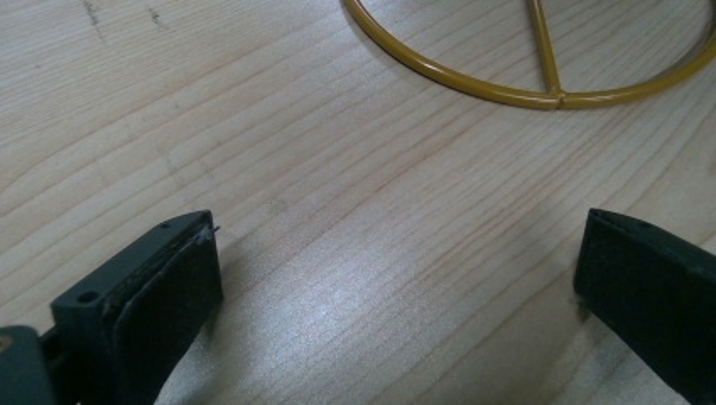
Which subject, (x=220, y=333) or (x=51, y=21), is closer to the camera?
(x=220, y=333)

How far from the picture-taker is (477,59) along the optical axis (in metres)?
0.176

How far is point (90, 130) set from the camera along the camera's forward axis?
0.152 m

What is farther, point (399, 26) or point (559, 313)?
point (399, 26)

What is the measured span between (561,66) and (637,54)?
42mm

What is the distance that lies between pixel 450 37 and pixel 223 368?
0.174 meters

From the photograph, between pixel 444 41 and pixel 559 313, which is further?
pixel 444 41

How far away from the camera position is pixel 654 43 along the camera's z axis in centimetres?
18.5

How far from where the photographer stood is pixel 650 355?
0.085m

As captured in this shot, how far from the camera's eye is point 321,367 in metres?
0.123

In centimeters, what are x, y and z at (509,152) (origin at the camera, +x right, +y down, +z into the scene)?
(6.5, -2.2, 15.9)

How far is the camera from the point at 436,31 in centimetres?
18.2

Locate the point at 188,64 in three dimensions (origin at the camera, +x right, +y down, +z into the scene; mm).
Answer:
(-78, -63, 167)

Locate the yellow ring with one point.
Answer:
[505, 93]

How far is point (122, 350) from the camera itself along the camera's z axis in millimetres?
63

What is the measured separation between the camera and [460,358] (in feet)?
0.415

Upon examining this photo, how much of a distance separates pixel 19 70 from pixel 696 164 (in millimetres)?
303

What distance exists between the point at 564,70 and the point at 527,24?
32 mm
